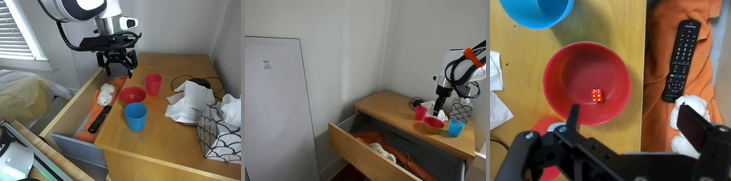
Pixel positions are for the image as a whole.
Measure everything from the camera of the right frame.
[request] I'd like to know the width of the remote seen at (682, 60). I need it in mm.
[reply] 52
[request] How far does the red bowl seen at (607, 113) sit from the remote seen at (682, 60)? I need it in mm.
[reply] 299
[request] length the remote seen at (682, 60) please
I need it in mm.
[reply] 213
[request] From the camera, how far is the red bowl seen at (607, 113)? I need it in mm.
[reply] 276
